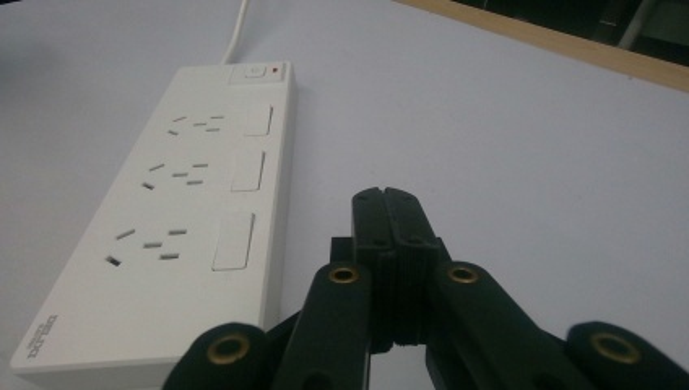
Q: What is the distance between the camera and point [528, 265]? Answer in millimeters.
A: 170 millimeters.
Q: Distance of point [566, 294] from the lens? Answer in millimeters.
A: 159 millimeters.
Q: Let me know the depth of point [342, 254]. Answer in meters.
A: 0.088 meters.
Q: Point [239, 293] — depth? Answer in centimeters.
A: 13.8 centimeters.
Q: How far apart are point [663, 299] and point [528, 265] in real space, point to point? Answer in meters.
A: 0.056 meters.
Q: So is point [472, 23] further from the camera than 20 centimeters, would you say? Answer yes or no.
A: Yes.
